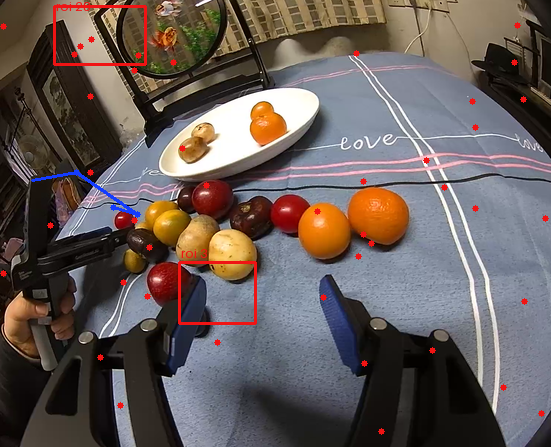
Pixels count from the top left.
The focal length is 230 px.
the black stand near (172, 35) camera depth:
14.2 inches
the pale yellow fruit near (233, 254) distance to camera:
6.2 inches
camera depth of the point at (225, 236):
6.4 inches
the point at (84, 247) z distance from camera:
6.3 inches
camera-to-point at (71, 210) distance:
55.4 inches
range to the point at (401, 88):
11.3 inches
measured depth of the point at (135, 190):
13.8 inches
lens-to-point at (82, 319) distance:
7.4 inches
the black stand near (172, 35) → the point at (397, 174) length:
22.0 inches
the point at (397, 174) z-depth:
7.4 inches
